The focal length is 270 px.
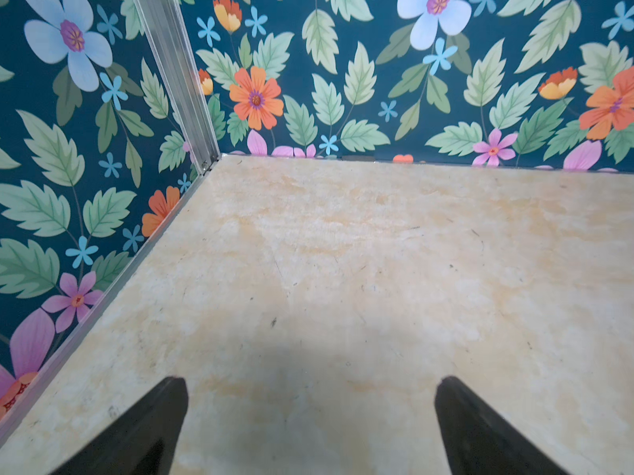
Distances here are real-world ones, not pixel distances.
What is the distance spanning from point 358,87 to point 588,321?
354 millimetres

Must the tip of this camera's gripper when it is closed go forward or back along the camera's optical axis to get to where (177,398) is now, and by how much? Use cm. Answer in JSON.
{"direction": "back", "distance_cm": 2.0}

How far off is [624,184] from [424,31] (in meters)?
0.334

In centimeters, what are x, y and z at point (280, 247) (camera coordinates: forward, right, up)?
(30.3, -4.2, -1.2)

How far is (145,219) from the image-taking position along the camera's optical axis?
1.196 feet

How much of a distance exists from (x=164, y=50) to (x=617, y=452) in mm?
575

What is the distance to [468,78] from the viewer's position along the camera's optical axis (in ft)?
1.154

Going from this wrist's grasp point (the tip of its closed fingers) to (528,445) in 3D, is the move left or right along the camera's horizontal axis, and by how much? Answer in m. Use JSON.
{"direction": "right", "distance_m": 0.051}

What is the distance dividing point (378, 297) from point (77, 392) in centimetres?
25.7

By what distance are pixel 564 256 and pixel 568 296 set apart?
0.054m

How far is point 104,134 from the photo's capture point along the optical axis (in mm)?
310

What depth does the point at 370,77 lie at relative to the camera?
369mm

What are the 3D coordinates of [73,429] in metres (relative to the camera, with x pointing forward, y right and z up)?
(0.189, -0.175, -0.129)

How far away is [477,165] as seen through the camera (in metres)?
0.410

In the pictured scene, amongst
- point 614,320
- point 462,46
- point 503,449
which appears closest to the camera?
point 503,449

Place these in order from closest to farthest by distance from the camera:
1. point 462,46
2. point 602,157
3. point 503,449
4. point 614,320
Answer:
point 503,449
point 614,320
point 462,46
point 602,157

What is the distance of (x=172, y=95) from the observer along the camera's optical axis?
0.390 m

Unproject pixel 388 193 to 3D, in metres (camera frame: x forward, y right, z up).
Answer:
(0.363, 0.097, 0.056)

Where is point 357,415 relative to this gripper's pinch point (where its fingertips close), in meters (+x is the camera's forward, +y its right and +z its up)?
(0.092, 0.028, -0.067)

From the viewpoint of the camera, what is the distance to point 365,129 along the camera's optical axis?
41.3cm

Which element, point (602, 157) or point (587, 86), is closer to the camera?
point (587, 86)

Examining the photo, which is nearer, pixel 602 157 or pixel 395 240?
pixel 395 240

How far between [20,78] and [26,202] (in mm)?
102

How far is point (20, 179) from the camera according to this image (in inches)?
9.37

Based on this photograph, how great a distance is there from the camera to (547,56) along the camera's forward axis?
0.325 meters

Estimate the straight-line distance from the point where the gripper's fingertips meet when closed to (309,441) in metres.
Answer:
0.113
